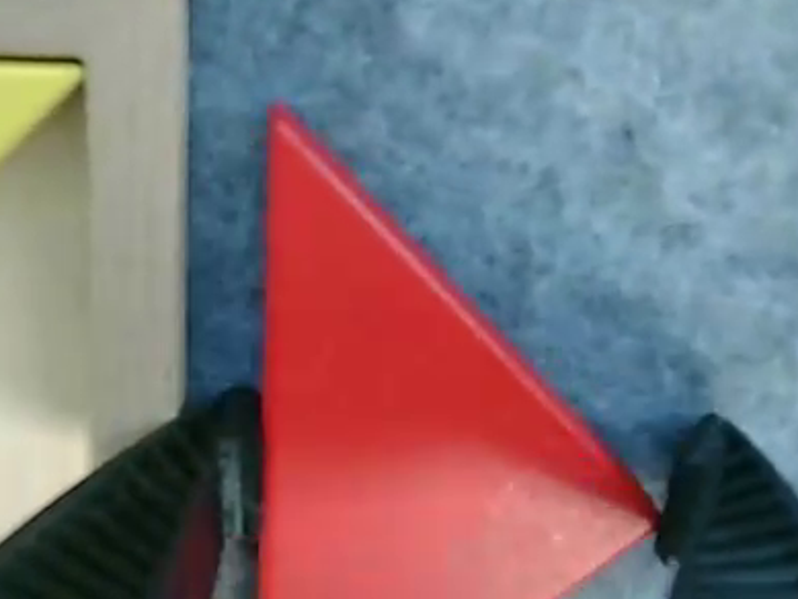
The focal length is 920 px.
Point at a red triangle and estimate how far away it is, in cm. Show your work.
Position in the image: (440, 499)
Opposite edges: (265, 422), (585, 428)
Apparent size = √((585 − 265)² + (428 − 422)²) = 320 px
Actual size ≈ 3.7 cm
Distance from the camera = focal length × actual size ÷ apparent size = 920 × 3.7 ÷ 320 = 10.6 cm
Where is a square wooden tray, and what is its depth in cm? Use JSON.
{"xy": [17, 351], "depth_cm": 11.4}
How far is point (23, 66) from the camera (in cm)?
9.6
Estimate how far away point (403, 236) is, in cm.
10.4
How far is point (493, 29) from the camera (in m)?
0.10
